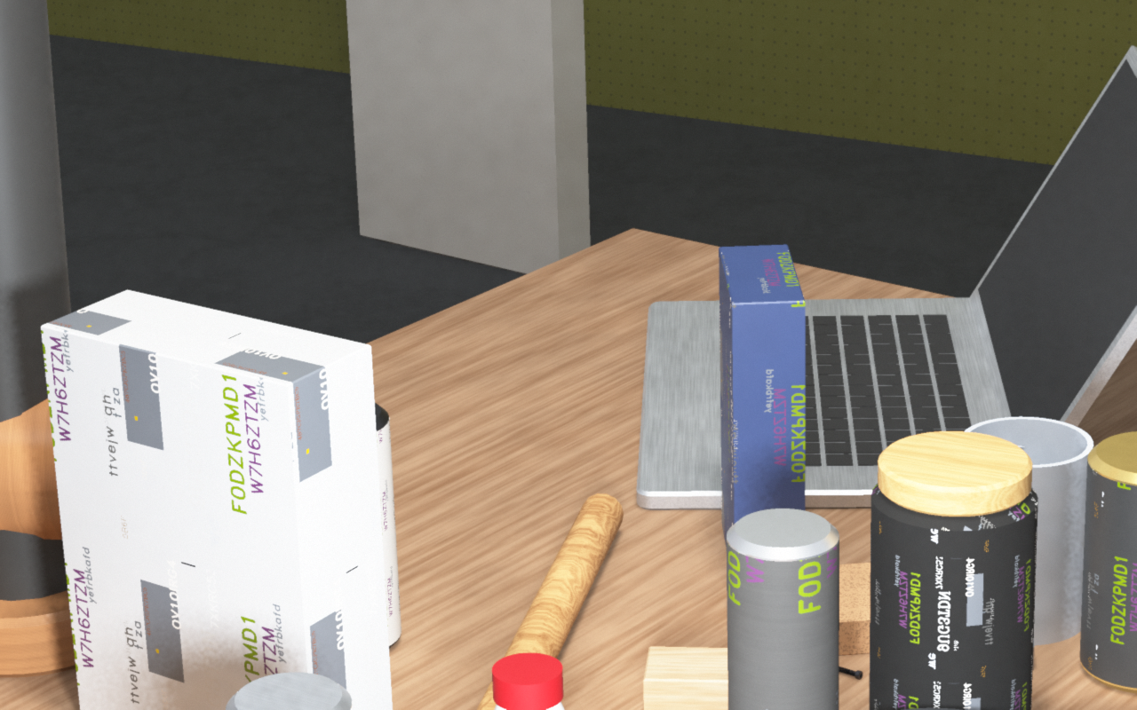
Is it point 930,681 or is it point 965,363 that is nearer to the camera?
point 930,681

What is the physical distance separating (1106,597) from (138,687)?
1.612 ft

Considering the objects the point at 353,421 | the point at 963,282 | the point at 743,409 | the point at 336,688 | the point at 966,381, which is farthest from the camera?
the point at 963,282

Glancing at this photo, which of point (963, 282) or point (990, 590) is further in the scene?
point (963, 282)

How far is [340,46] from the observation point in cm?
515.7

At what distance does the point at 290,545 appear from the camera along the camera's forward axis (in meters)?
1.310

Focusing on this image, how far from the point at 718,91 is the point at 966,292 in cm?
95.5

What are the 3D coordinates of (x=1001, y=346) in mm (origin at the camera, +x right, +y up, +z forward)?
(283, 6, 1834)

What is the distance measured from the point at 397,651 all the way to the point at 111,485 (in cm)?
21.2

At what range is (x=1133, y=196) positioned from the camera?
172.7cm

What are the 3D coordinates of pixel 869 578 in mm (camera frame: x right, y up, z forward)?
(164, -122, 1526)

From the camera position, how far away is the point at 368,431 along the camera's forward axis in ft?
4.382

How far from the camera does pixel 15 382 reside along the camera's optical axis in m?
1.460

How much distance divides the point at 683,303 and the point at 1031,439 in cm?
49.2

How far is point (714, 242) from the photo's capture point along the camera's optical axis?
4.185 meters

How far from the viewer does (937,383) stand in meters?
1.815

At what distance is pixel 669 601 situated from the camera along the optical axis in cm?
155.4
